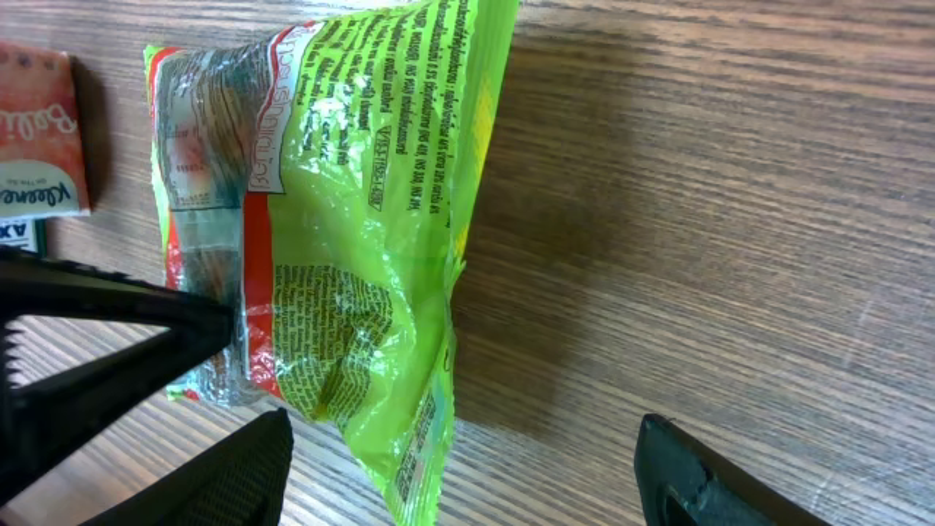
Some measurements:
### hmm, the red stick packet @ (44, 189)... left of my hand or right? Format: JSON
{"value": "left"}

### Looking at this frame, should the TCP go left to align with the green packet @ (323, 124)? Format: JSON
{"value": true}

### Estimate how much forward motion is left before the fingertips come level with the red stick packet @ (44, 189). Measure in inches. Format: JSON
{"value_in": 5.0}

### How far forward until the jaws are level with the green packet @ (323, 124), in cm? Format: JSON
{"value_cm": 4.4}

